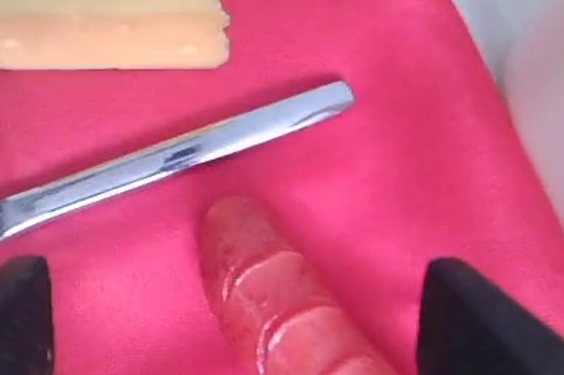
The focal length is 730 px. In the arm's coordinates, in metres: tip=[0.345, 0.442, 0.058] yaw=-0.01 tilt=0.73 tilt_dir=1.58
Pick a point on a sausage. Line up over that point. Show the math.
Sausage: pixel (303, 350)
Going straight down, the gripper lands at: (234, 339)
Error right in the image ≈ 0.017 m
Error up in the image ≈ -0.003 m
Image right, in the arm's axes = (cos(yaw), sin(yaw)) = (cos(-0.01), sin(-0.01)) = (1.000, -0.010)
Image up, in the arm's axes = (-sin(yaw), cos(yaw)) = (0.010, 1.000)
Move = error right × image right + error up × image up = 0.017 × (1.000, -0.010) + (-0.003) × (0.010, 1.000) = (0.017, -0.003) m
New position = tip + move = (0.345, 0.442) + (0.017, -0.003) = (0.362, 0.439) m
Distance to move = √(0.017² + (-0.003)²) = 0.017 m
Lined up before the move (within 0.02 m)? 0.017 < 0.02, so yes
